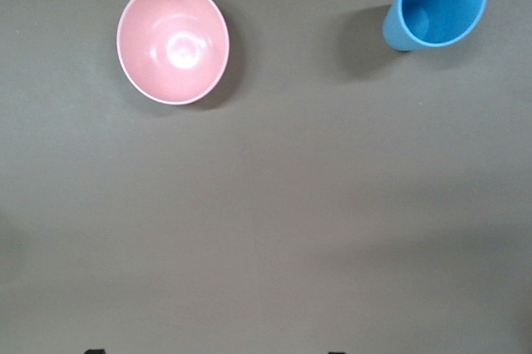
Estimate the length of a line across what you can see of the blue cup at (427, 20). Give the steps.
Physical size: about 9.6 cm
Opposite edges: (385, 20), (479, 20)
Size in the image = 479 - 385 = 94 px
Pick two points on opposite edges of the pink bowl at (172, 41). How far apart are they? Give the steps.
Physical size: about 13.6 cm
Opposite edges: (117, 47), (228, 47)
Size in the image = 228 - 117 = 111 px
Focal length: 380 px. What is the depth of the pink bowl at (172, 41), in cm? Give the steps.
Depth = focal length * physical size / size in the image = 380 * 13.6 / 111 = 46.6 cm
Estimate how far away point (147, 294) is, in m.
0.591
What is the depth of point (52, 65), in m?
0.510
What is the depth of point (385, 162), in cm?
50.9
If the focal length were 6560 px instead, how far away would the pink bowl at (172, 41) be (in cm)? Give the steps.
Depth = focal length * physical size / size in the image = 6560 * 13.6 / 111 = 803.7 cm
